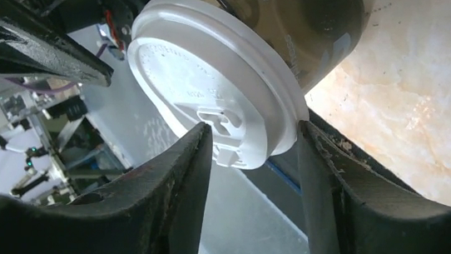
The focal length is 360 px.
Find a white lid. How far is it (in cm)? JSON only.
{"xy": [215, 78], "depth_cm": 12.9}
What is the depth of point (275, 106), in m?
0.134
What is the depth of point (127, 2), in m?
0.429
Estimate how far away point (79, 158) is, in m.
3.345
